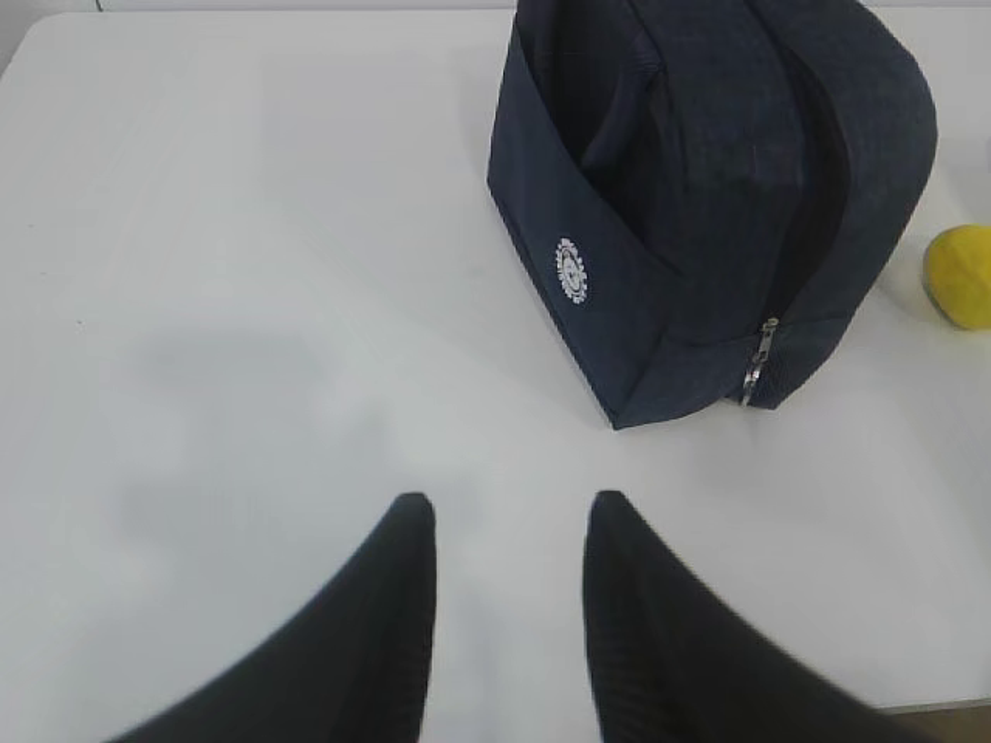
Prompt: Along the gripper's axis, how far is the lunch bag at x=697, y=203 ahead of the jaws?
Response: 16.3 cm

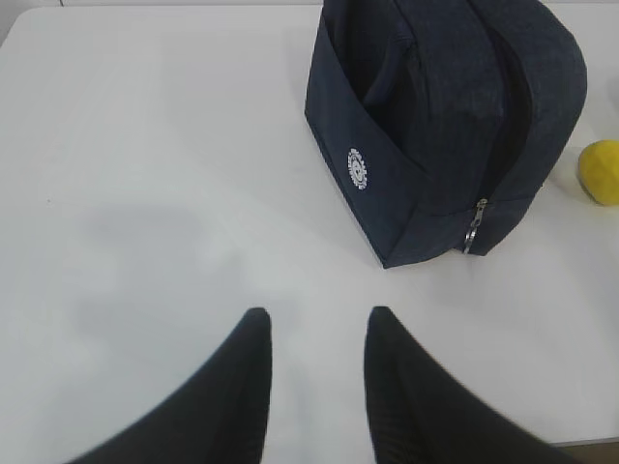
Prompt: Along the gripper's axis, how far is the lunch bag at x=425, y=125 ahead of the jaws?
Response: 16.7 cm

